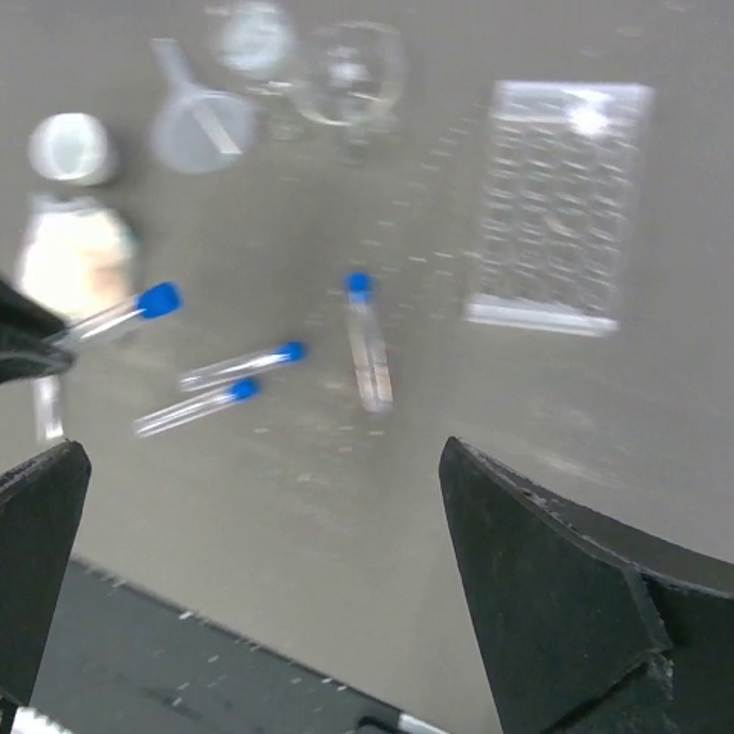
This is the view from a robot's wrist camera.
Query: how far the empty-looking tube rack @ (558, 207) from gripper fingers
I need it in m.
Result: Distance is 0.295 metres.
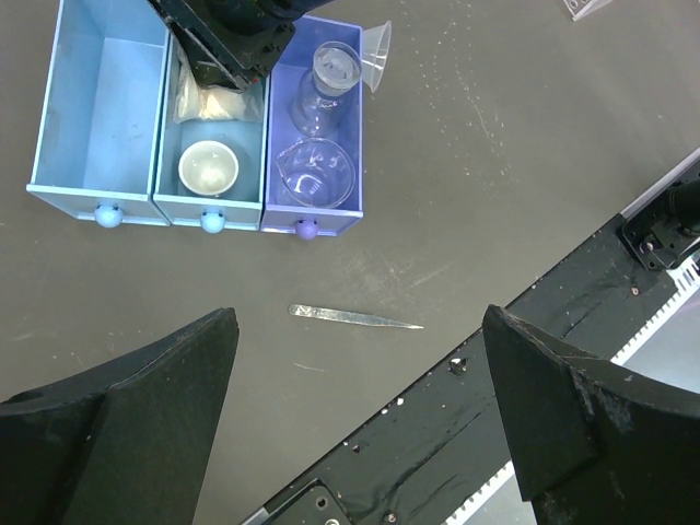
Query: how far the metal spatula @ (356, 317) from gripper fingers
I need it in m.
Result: Distance is 0.247 metres.
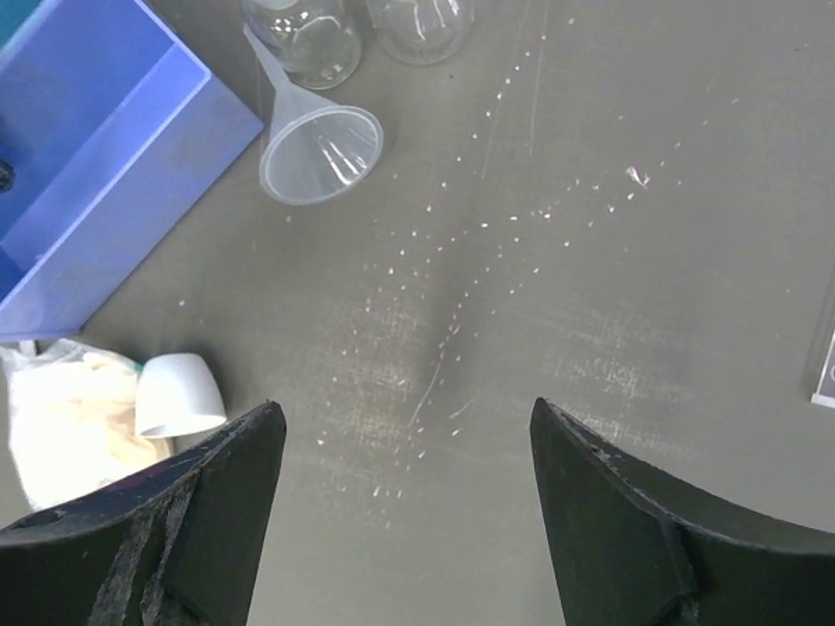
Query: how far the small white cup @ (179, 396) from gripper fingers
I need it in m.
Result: Distance is 0.175 metres.
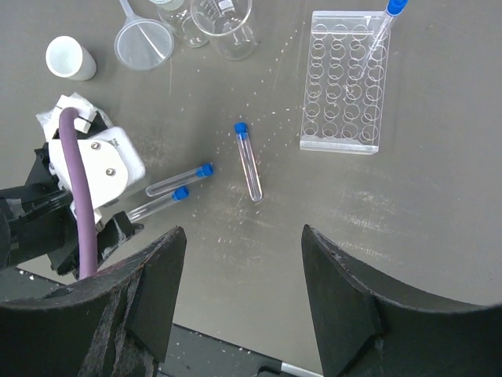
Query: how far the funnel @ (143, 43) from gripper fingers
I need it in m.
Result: Distance is 0.282 metres.
